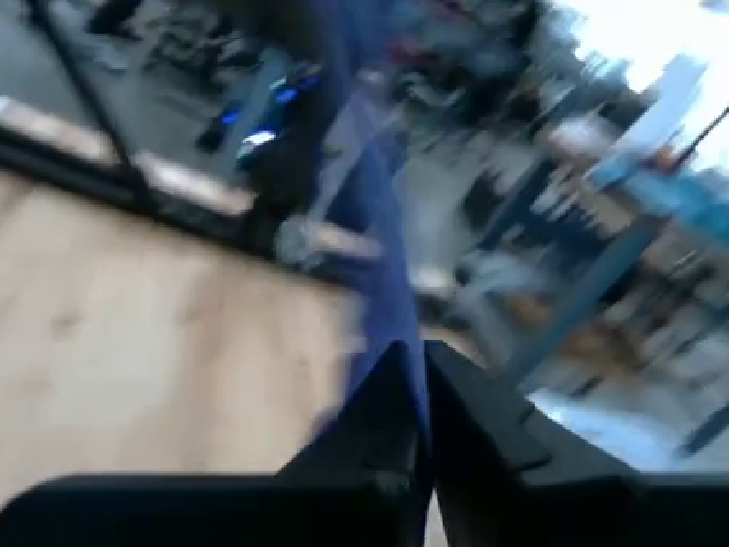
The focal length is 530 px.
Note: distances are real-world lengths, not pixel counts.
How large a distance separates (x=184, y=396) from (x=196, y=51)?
3.386 meters

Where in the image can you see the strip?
(389, 294)

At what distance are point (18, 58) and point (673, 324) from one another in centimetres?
330.6

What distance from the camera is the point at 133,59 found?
10.200 ft

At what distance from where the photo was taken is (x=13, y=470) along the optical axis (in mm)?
340

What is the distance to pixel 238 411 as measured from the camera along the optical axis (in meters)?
0.482

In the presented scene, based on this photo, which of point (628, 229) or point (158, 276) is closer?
point (158, 276)

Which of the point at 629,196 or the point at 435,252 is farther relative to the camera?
the point at 435,252

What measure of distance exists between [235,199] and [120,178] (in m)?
0.168

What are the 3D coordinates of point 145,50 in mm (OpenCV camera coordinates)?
(-1349, -1374, 3264)

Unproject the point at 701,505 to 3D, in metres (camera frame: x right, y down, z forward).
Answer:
(0.022, 0.015, 0.034)

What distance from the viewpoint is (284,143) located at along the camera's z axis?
638 mm

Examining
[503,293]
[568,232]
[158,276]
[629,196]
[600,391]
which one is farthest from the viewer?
[600,391]

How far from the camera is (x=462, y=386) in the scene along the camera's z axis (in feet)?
0.265

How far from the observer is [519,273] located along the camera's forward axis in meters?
2.096

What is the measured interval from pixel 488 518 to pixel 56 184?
669 millimetres

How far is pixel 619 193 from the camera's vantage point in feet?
5.316

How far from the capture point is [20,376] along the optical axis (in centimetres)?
39.4
